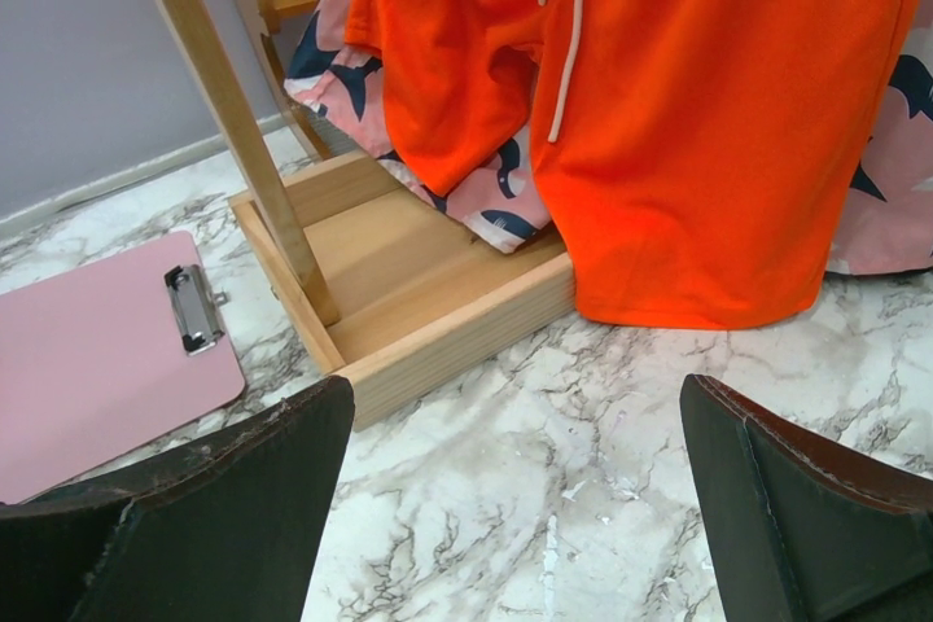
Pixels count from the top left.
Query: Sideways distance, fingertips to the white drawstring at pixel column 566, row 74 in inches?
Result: right: 0.9 inches
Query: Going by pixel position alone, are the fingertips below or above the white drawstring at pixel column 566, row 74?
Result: below
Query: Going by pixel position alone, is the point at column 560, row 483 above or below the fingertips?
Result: below
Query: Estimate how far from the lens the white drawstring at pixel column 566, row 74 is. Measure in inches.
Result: 14.7 inches
